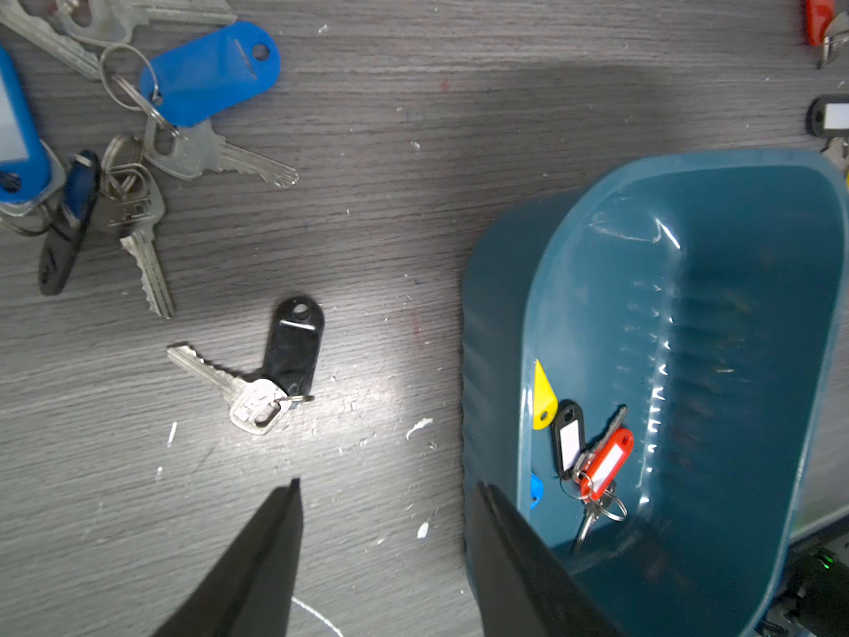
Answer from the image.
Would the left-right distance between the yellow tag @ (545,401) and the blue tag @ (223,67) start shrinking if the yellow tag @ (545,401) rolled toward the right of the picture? No
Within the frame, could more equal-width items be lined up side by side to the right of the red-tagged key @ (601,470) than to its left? No
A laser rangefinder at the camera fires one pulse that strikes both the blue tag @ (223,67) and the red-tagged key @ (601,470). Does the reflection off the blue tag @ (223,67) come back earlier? Yes
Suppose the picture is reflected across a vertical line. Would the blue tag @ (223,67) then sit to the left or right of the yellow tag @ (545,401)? Right
